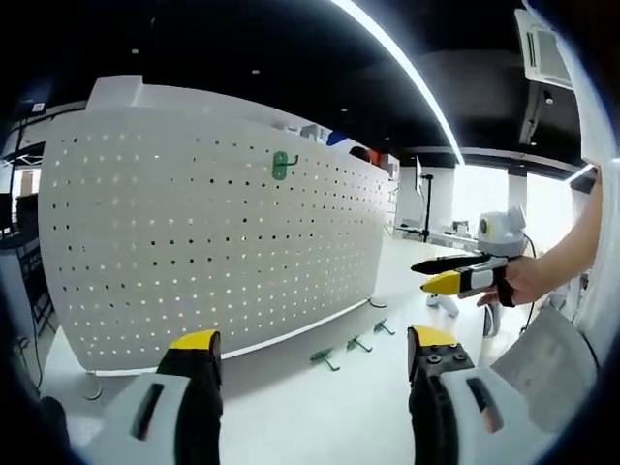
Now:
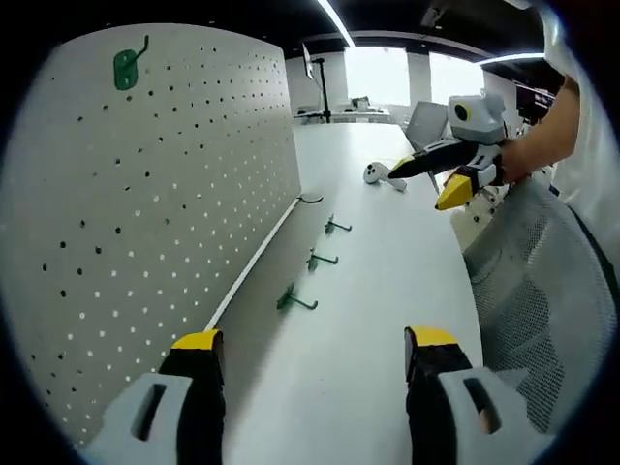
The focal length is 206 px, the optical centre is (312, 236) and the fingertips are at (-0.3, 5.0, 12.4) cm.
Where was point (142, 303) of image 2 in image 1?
[214, 305]
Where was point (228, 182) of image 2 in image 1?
[319, 266]
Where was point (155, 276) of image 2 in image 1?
[232, 296]
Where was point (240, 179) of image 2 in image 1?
[328, 268]
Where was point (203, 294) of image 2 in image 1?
[255, 328]
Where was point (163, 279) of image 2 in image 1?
[236, 301]
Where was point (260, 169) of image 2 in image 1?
[346, 265]
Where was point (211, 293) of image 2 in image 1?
[261, 330]
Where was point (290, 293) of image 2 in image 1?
[324, 354]
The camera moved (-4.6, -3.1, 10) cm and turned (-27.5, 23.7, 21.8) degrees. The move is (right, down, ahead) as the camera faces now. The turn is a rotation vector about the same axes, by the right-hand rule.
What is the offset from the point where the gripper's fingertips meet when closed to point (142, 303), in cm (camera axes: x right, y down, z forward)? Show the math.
Match in image 1: (214, 305)
Lens distortion: too large to triangulate
Depth: about 13.8 cm
Right of the camera: about -16.3 cm
Down from the camera: about 6.4 cm
From the fingertips = (right, down, depth) - fingertips = (-16.3, 6.4, 13.8) - (-0.3, 5.0, 12.4) = (-16.0, 1.4, 1.4) cm
If I closed now, would that point be between the fingertips? no
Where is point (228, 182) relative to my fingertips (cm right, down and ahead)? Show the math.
Match in image 1: (319, 266)
Lens distortion: small
Without the rotation = (319, 266) rotated by (27.5, -23.7, -21.8) degrees = (220, 177)
Disparity in x = 220 - 228 = -8 px, too small to triangulate
Depth: about 25.1 cm
Right of the camera: about -11.3 cm
Down from the camera: about -7.3 cm
From the fingertips = (right, down, depth) - fingertips = (-11.3, -7.3, 25.1) - (-0.3, 5.0, 12.4) = (-11.0, -12.3, 12.7) cm
If I closed now, would that point be between the fingertips? no
